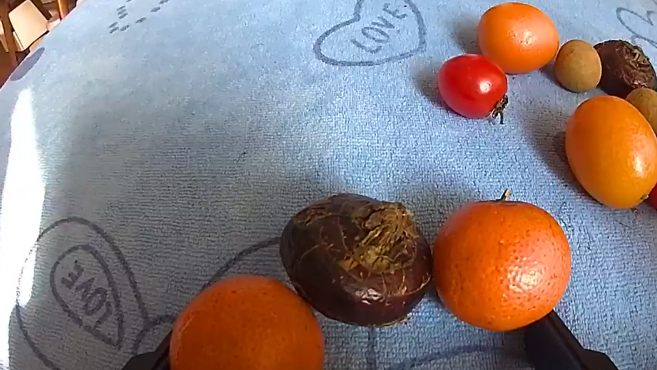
Prompt: Suppose the lens is sharp at the distance of the dark brown fruit near 356,258. Is the rounder orange fruit near 518,36 blurry from being in front of the focus or behind the focus?
Response: Behind the focus

Prompt: If you read the image row by row starting at the bottom edge, which of the rounder orange fruit near 518,36 or the dark brown fruit near 356,258 comes up first?
Response: The dark brown fruit

Prompt: In a depth image where larger numbers mean farther from the camera, which would have the smaller value, the dark brown fruit near 356,258 or the rounder orange fruit near 518,36?
Response: The dark brown fruit

Prompt: Would a robot that believes the dark brown fruit near 356,258 is further right than the rounder orange fruit near 518,36 in this view be mistaken?
Response: Yes

